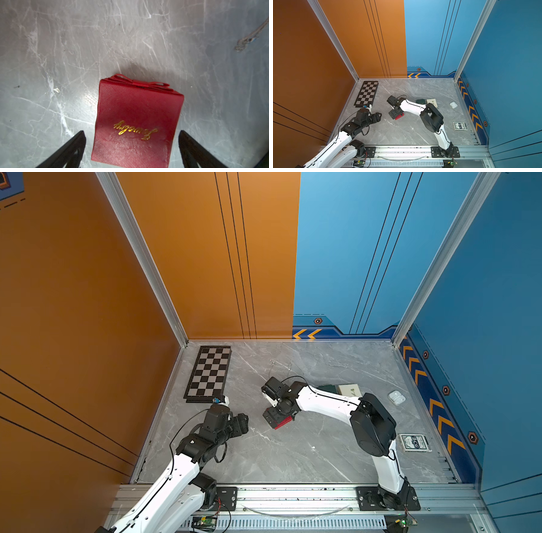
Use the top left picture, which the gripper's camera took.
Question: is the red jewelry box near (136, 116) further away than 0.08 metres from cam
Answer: Yes.

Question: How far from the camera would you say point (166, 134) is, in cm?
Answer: ~9.6 centimetres.

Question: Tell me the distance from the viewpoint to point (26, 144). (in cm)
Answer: ~14.1 centimetres.

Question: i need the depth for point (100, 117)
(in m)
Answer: ~0.097 metres.

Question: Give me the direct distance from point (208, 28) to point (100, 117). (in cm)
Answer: ~16.2 centimetres.

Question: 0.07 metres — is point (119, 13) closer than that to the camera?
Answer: No.

